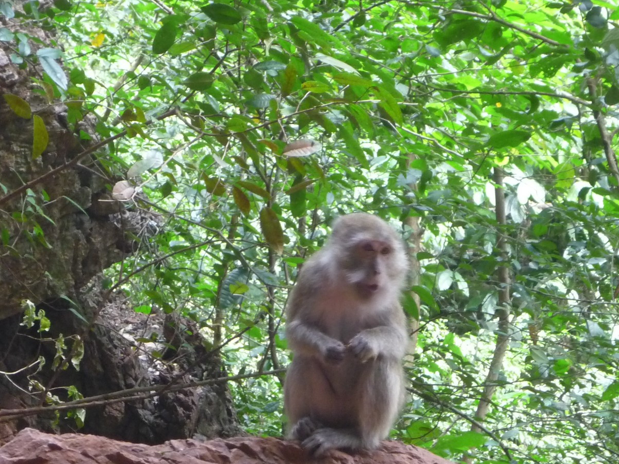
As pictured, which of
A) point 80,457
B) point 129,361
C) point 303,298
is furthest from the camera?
point 129,361

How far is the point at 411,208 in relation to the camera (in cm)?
615

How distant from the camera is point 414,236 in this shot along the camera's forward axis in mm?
7660

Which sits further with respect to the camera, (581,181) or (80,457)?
(581,181)

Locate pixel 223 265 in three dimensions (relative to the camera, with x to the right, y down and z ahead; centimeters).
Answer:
(-60, 24, 618)

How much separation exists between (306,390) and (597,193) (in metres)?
2.70

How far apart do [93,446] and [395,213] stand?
360 cm

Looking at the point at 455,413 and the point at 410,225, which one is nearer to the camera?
the point at 455,413

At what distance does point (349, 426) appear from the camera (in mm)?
4437

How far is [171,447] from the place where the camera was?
11.8 ft

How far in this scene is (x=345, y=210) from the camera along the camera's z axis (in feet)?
26.6

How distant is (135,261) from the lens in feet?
24.8

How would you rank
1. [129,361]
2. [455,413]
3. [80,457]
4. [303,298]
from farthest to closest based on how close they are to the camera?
[129,361]
[455,413]
[303,298]
[80,457]

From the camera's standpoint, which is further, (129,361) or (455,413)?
(129,361)

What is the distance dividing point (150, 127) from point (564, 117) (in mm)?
2477

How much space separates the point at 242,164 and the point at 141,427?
169 inches

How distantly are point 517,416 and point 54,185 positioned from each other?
530 cm

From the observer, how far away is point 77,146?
21.8ft

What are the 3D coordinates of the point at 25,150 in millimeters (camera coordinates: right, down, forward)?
(-2071, -592, 6476)

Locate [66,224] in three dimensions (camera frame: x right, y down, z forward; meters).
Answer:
(-1.91, -0.06, 6.98)

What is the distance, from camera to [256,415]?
9.26 m

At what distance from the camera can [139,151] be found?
9104 mm

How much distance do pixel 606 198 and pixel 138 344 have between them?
3812 millimetres
